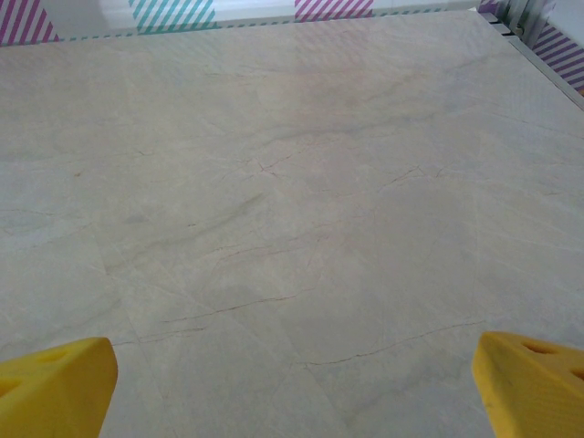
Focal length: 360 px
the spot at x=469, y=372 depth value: 15 cm
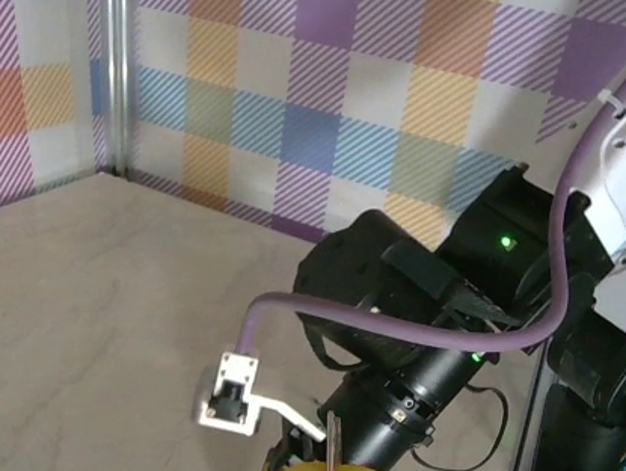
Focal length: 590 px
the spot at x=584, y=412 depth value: 46 cm
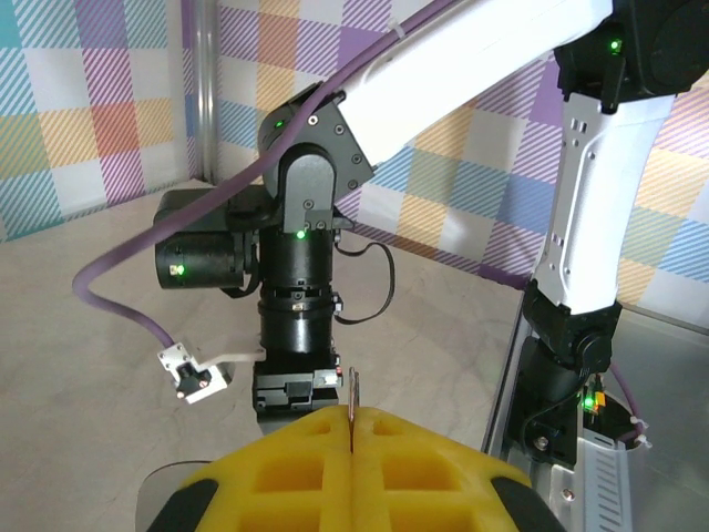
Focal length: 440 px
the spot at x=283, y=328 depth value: 31 cm
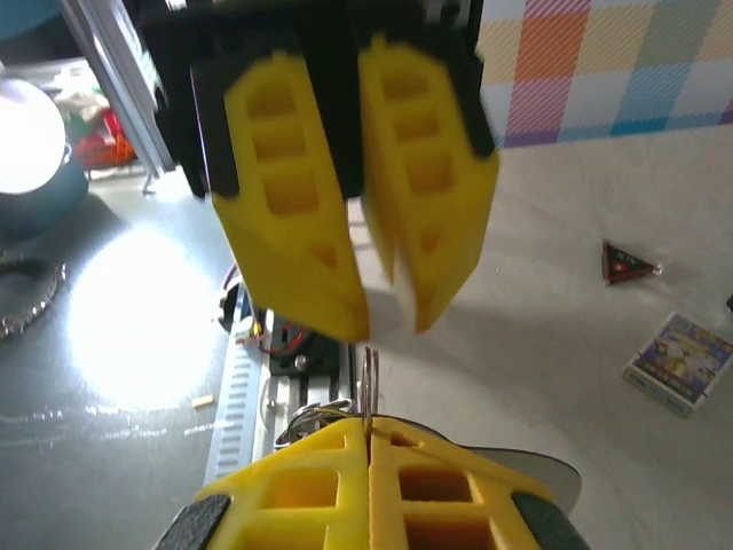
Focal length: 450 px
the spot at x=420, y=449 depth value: 8 cm
